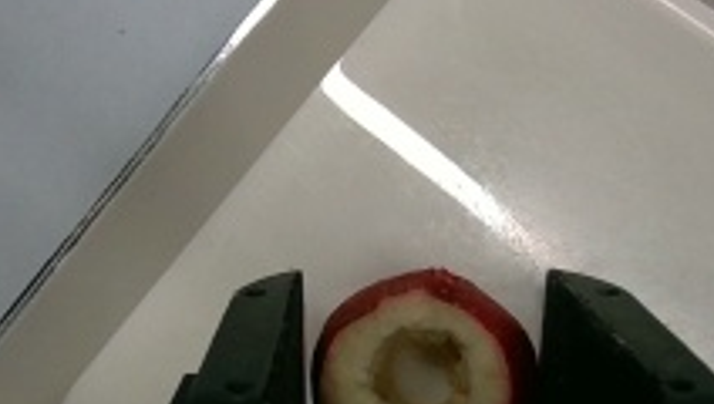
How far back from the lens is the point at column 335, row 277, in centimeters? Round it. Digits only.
12
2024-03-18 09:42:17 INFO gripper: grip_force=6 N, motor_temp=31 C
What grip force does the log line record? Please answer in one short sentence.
The log line records a grip force of 6 N.
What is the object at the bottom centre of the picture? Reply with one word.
Apple
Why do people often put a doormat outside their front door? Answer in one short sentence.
A doormat lets people wipe dirt off their shoes before going inside.
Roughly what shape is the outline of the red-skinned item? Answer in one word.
Round
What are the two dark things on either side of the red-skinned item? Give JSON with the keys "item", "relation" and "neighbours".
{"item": "red-skinned item", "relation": "between", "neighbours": "gripper fingers"}
